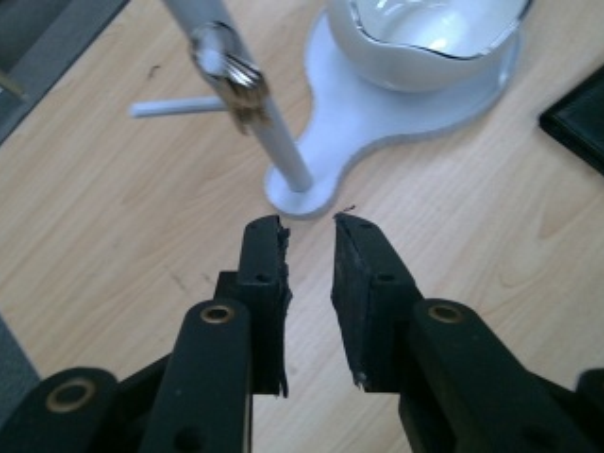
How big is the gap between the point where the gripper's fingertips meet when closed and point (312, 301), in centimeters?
20.5

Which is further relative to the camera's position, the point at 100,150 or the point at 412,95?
the point at 100,150

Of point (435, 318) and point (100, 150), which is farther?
point (100, 150)

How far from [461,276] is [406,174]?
86mm

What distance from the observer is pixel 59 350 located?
1.132 ft

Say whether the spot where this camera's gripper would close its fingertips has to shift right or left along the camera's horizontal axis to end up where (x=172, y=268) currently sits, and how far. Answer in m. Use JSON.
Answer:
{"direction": "left", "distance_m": 0.111}

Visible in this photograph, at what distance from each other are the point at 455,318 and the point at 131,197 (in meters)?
0.36

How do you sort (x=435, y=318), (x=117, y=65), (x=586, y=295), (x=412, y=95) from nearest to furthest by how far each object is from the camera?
1. (x=435, y=318)
2. (x=586, y=295)
3. (x=412, y=95)
4. (x=117, y=65)

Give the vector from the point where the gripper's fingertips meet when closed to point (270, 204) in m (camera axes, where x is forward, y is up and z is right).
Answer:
(0.228, 0.026, -0.026)

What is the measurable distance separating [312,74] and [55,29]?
1.44 meters

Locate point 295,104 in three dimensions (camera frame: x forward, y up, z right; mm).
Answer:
(364, 108, -7)

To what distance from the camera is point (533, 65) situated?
0.33 m

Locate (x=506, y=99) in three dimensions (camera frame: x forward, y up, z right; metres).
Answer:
(0.326, 0.097, 0.155)

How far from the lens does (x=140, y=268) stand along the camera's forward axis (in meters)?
0.35

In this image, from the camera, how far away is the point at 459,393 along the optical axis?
0.06 m

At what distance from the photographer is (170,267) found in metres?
0.34

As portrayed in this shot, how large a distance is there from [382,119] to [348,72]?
54 mm

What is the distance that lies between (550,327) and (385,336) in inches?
9.82

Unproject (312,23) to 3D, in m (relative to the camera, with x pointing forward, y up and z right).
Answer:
(0.384, 0.190, 0.009)

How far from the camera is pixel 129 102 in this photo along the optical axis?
0.41m

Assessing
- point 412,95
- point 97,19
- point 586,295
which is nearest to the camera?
point 586,295

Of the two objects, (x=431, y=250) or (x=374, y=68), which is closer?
(x=374, y=68)

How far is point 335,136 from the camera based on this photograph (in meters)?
0.33

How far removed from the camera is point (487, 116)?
32.5 centimetres

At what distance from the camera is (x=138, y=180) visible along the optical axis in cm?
37.6

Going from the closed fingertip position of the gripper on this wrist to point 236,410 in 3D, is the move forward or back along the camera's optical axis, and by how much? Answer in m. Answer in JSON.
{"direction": "back", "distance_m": 0.063}

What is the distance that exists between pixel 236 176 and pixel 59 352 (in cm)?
22.2
